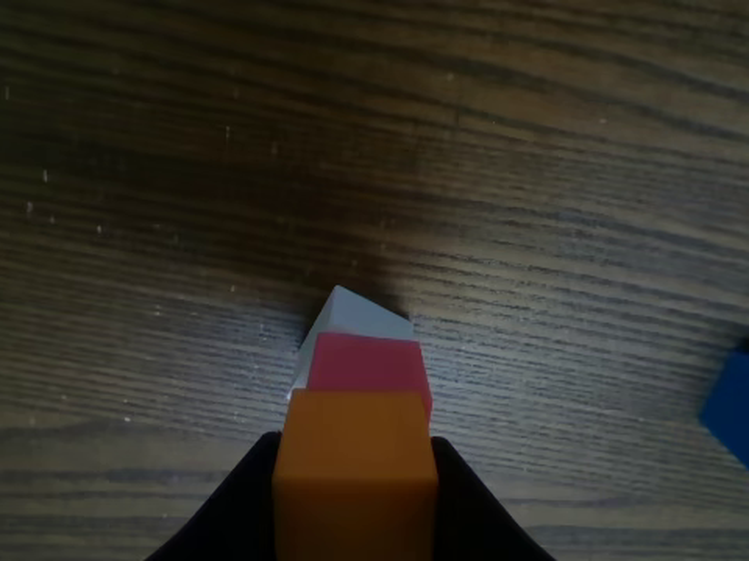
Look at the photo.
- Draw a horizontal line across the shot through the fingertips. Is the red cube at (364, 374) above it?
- yes
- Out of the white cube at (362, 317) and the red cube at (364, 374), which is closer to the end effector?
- the red cube
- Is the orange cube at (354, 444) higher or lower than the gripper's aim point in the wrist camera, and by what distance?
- 0.5 inches up
